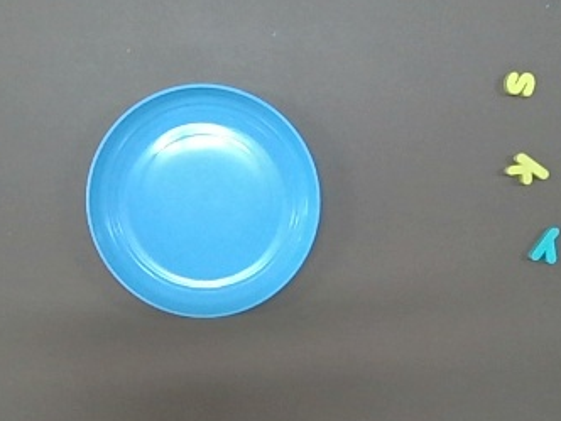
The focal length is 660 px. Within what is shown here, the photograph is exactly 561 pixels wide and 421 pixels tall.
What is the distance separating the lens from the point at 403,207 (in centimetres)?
59.1

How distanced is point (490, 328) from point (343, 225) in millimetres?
167

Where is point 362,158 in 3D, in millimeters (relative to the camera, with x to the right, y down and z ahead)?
(71, -45, 585)

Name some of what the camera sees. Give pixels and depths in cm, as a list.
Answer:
- blue plate [205, 200]: 57.0 cm

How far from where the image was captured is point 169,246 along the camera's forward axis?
56.9 centimetres

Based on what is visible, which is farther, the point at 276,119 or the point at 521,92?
the point at 521,92

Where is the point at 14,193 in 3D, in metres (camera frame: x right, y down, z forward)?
(-0.234, -0.015, 0.563)

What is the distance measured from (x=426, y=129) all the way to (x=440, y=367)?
0.712ft

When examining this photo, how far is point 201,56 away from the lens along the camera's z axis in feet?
1.864

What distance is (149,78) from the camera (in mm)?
566

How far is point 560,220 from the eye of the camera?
60.3 cm

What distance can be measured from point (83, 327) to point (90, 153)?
156 mm

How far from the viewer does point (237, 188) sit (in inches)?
22.50

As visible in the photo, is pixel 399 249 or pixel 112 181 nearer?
pixel 112 181

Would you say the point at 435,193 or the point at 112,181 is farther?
the point at 435,193

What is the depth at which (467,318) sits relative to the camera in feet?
1.978

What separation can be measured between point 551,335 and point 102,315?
1.351 feet

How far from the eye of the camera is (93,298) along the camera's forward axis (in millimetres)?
575
